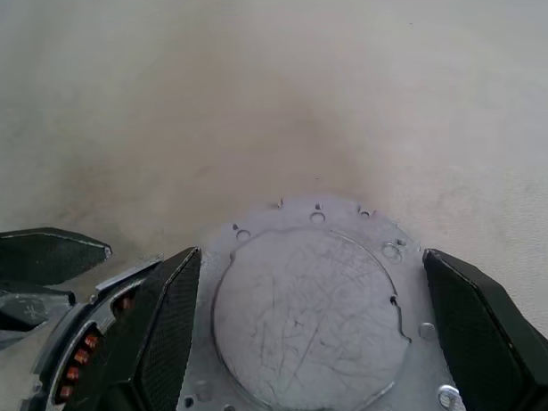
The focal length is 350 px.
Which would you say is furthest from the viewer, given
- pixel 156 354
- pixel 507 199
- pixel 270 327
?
pixel 507 199

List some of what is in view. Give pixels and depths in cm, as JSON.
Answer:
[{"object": "grey lid", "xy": [309, 320], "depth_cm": 8.9}]

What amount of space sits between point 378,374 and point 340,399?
10mm

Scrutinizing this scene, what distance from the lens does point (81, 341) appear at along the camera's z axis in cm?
11.7

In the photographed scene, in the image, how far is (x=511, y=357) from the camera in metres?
0.063

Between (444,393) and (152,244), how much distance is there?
0.135m

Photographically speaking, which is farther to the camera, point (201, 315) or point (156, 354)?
point (201, 315)

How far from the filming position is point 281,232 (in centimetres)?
10.6

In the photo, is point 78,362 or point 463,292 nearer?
point 463,292

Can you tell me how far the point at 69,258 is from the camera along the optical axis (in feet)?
0.507

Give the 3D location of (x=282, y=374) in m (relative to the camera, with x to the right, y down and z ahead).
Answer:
(0.002, 0.041, 0.084)

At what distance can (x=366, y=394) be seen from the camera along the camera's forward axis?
79 millimetres

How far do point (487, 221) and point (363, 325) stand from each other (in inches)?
3.34

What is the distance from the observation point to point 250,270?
9.9cm

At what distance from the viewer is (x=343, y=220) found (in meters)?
0.107

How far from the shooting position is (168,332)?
2.88 inches

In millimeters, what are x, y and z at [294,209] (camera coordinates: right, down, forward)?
(7, 1, 111)
